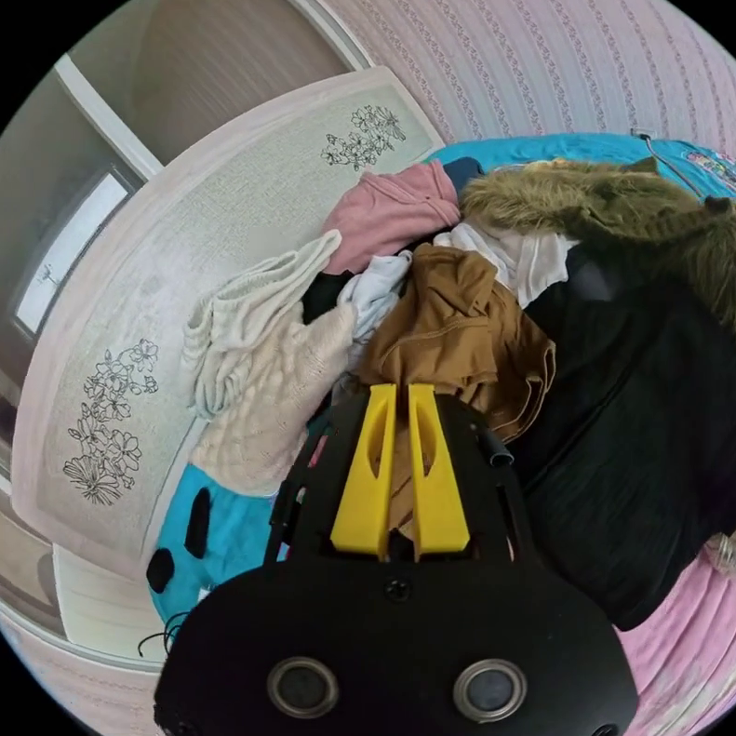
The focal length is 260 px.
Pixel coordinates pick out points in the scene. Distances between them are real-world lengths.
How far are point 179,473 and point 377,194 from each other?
0.879 m

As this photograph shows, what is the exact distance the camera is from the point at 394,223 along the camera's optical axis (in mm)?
426

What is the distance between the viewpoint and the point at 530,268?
258 millimetres

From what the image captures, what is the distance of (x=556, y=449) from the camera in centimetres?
16.1

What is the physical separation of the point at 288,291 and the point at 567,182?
17.58 inches

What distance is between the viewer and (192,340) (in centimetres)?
31.2

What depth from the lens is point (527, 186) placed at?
0.965 ft

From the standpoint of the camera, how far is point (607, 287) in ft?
0.614

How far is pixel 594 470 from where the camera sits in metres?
0.139

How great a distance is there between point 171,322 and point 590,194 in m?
0.888

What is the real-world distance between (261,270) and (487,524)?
1.354 feet

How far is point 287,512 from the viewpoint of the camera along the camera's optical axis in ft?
0.214

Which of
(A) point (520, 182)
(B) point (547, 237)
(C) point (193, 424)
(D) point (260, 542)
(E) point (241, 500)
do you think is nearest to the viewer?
(B) point (547, 237)

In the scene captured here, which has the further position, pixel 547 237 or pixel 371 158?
pixel 371 158

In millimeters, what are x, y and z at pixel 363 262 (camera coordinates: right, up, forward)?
(-11, 184, 439)

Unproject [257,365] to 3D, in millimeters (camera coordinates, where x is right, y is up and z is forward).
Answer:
(-165, 6, 371)

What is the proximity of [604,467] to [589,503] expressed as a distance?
0.031m

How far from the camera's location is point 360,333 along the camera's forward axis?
333 mm

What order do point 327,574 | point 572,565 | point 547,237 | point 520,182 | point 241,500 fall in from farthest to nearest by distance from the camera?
point 241,500
point 520,182
point 547,237
point 572,565
point 327,574

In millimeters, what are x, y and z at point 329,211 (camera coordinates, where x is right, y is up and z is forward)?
(-131, 499, 754)

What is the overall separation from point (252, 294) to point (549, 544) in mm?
407

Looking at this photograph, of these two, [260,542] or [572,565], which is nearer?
[572,565]

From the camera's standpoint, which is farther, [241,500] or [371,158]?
[371,158]
